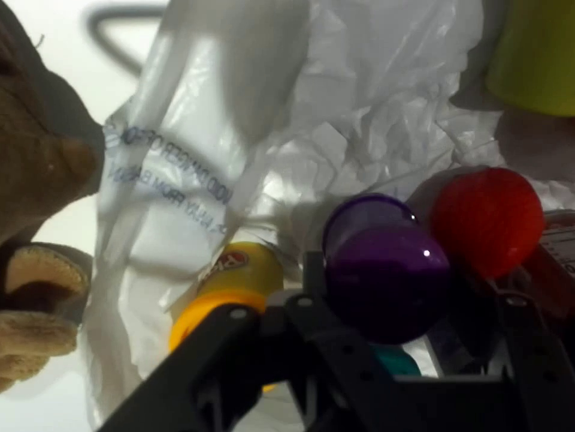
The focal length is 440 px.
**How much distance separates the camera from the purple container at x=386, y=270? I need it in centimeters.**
14.4 cm

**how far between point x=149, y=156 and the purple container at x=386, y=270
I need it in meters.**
0.086 m

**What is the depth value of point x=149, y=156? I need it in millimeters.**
145 mm

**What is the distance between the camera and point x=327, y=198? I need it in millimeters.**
199 mm

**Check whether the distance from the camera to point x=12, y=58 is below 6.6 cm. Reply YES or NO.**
NO

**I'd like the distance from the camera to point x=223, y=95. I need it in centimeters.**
14.2 cm

